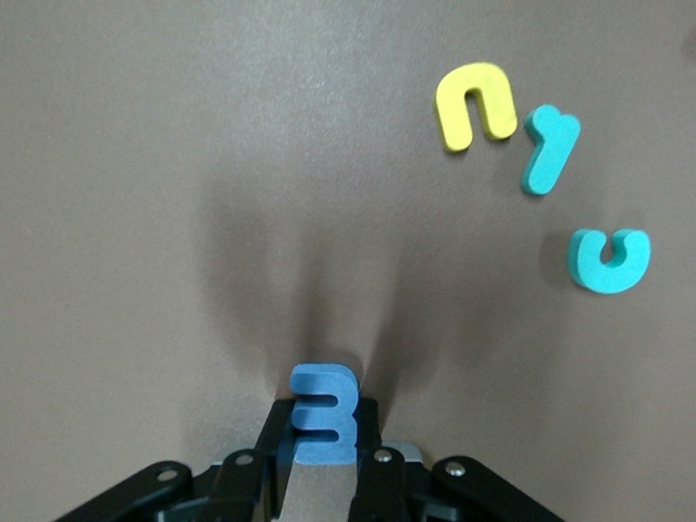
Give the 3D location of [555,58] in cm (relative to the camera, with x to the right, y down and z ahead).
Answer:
(6.6, -6.8, 13.6)

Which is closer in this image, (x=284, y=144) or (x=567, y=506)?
(x=284, y=144)

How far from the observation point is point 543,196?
5.65 inches

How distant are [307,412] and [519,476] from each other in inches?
3.40

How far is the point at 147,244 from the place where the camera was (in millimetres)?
146

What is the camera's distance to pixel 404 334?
151 mm

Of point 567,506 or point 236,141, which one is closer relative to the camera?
point 236,141

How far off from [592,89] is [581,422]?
0.119m

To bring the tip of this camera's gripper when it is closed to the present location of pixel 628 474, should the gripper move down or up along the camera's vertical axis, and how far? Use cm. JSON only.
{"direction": "down", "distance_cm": 1.8}

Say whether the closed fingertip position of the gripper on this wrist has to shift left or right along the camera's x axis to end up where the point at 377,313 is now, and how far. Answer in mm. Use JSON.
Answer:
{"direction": "right", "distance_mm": 20}

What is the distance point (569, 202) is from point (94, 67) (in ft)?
0.542

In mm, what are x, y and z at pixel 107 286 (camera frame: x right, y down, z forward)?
(-87, 7, 149)

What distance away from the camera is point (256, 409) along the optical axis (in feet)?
0.513

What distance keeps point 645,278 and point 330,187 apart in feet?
0.381

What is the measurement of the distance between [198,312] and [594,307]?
0.142 meters

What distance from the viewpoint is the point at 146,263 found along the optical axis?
0.147 meters

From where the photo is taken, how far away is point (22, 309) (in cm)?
15.0

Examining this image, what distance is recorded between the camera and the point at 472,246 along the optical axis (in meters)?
0.146

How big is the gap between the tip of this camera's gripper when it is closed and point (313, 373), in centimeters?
3.1

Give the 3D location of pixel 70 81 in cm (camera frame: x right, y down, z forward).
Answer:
(-9.3, -6.1, 13.8)

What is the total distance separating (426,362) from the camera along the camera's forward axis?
0.503 ft

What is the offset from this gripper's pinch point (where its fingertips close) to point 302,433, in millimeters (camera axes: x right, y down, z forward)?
(-7, -1, -11)

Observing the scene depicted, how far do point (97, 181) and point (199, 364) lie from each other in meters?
0.073

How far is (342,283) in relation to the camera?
0.487 ft
